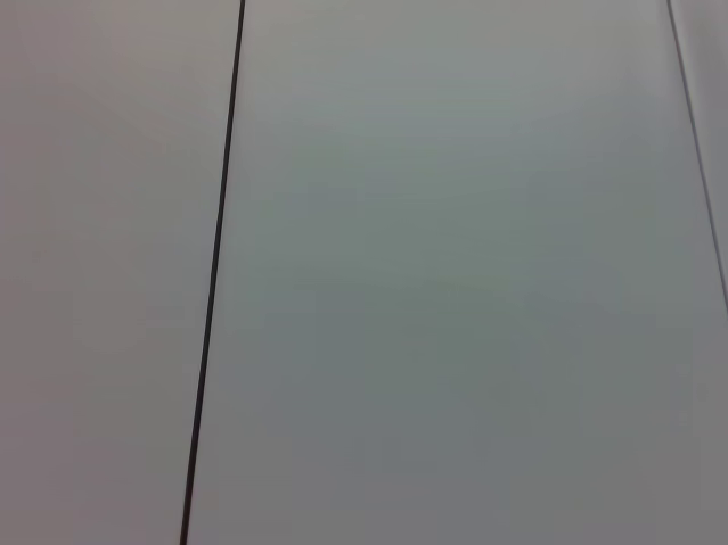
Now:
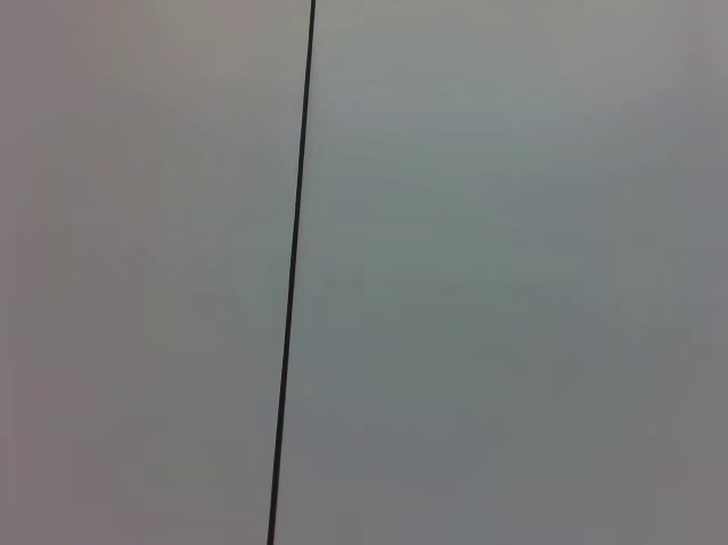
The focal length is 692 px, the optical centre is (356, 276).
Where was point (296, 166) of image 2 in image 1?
[221, 163]
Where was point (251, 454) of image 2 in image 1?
[166, 449]
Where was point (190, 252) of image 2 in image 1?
[109, 245]
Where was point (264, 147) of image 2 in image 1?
[189, 142]
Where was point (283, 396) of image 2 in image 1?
[200, 391]
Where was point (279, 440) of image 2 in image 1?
[196, 436]
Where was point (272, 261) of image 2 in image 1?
[194, 256]
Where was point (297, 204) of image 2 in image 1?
[221, 200]
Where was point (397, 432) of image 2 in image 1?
[314, 427]
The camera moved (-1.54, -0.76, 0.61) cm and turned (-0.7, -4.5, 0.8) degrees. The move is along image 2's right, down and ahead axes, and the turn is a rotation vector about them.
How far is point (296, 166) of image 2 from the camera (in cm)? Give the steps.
In image 1: (221, 163)
Lens distortion: small
With the camera's turn undone = (221, 163) rotated by (0.7, 4.5, -0.8) degrees = (275, 157)
Disparity in x = 275 − 296 = -21 px
Pixels from centre = 275 − 356 = -81 px
Depth = (focal length × move right − pixels from centre × move ahead) / disparity = (692 × (-1.54) − (-81) × 0.61) / (-21) = (-1065.68 − (-49.41)) / (-21) = -1016.27 / (-21) = 48.4 cm
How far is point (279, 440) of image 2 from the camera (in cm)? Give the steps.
In image 1: (196, 436)
Lens distortion: small
With the camera's turn undone = (196, 436) rotated by (0.7, 4.5, -0.8) degrees = (255, 427)
Disparity in x = 255 − 279 = -24 px
Pixels from centre = 255 − 356 = -101 px
Depth = (focal length × move right − pixels from centre × move ahead) / disparity = (692 × (-1.54) − (-101) × 0.61) / (-24) = (-1065.68 − (-61.61)) / (-24) = -1004.07 / (-24) = 41.8 cm
